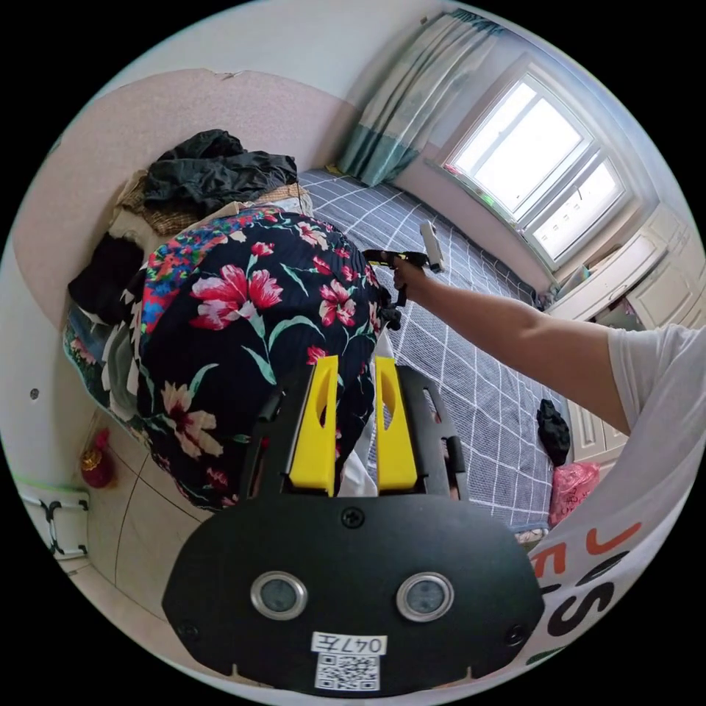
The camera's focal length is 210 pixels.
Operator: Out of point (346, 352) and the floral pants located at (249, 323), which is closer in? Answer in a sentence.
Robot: In the comparison between point (346, 352) and the floral pants located at (249, 323), the closer to the camera is the floral pants located at (249, 323).
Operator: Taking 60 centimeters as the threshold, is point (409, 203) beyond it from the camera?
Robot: Yes.
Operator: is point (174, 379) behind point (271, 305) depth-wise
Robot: No.
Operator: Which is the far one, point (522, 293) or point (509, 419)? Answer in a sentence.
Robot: Ranking point (522, 293) and point (509, 419) by depth, the farther comes out as point (522, 293).
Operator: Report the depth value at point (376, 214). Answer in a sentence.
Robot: Seen from the camera, point (376, 214) lies at a depth of 98.4 centimeters.
